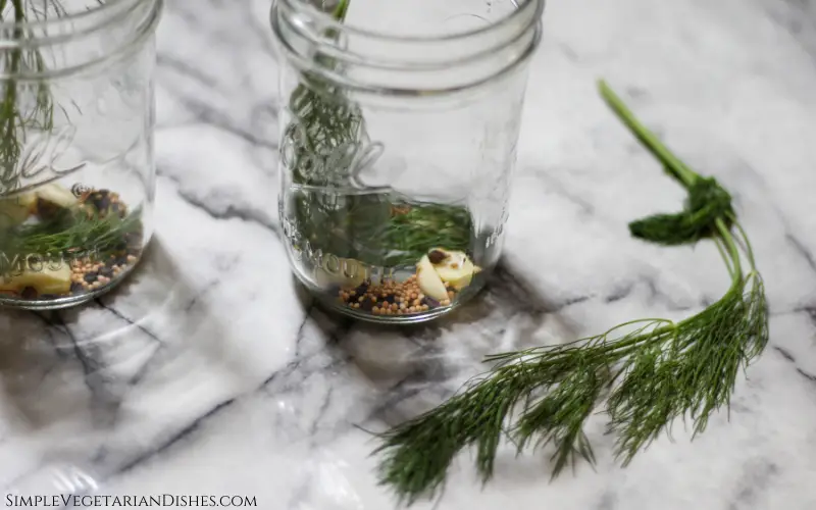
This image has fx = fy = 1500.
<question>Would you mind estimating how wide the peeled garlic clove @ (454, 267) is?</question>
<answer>1.7 centimeters</answer>
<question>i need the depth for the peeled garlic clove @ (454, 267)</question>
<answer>52.9 centimeters</answer>
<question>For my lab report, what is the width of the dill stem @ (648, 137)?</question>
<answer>0.5 centimeters</answer>
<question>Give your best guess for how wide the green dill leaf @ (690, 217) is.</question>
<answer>2.1 centimeters</answer>
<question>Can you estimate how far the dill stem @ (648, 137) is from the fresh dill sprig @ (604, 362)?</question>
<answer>13.6 centimeters</answer>
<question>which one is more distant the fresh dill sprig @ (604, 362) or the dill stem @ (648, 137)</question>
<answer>the dill stem</answer>
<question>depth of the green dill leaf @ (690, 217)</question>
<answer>57.7 centimeters</answer>
